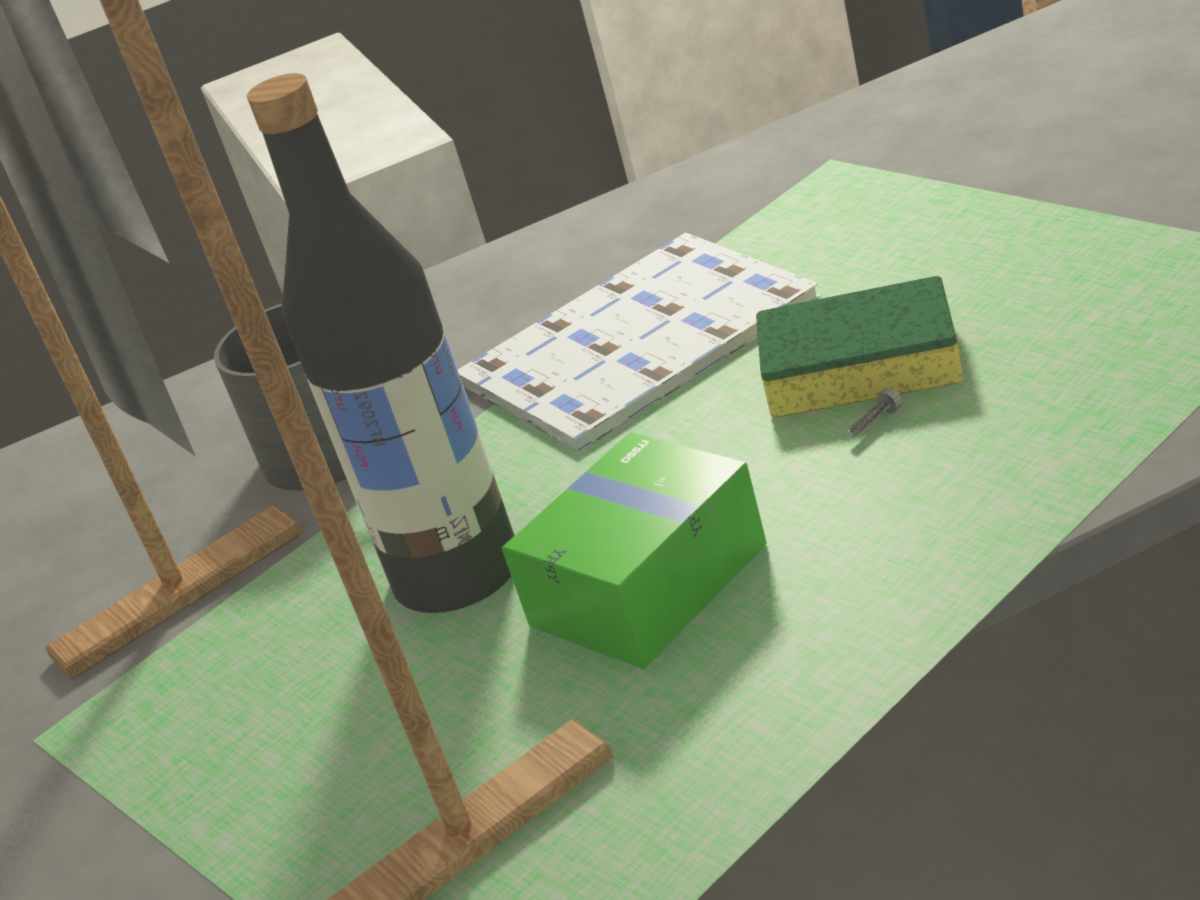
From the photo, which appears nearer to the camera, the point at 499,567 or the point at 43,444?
the point at 499,567

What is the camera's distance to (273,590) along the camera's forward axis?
106.9 centimetres

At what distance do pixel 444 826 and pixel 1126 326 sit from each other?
50.5 centimetres

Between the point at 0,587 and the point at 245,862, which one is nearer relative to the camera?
the point at 245,862

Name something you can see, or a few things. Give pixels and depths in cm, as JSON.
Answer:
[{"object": "book", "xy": [632, 339], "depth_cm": 118.2}, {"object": "bolt", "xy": [884, 404], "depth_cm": 105.4}]

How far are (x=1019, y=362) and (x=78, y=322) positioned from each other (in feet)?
1.75

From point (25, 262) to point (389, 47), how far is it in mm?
3656

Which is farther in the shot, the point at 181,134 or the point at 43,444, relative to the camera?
the point at 43,444

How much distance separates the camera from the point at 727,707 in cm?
89.3

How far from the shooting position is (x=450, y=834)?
2.788 feet

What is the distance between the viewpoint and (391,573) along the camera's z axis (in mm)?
1011

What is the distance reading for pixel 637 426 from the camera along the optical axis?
1116 millimetres

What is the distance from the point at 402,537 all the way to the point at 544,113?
3041mm

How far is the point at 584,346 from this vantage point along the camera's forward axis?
3.905 feet

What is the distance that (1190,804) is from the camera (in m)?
1.97

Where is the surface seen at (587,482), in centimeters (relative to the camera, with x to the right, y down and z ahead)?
(-0.7, 1.7, 97.9)

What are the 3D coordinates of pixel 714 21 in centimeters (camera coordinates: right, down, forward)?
(18.9, -70.6, 301.7)

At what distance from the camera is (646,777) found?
86.7cm
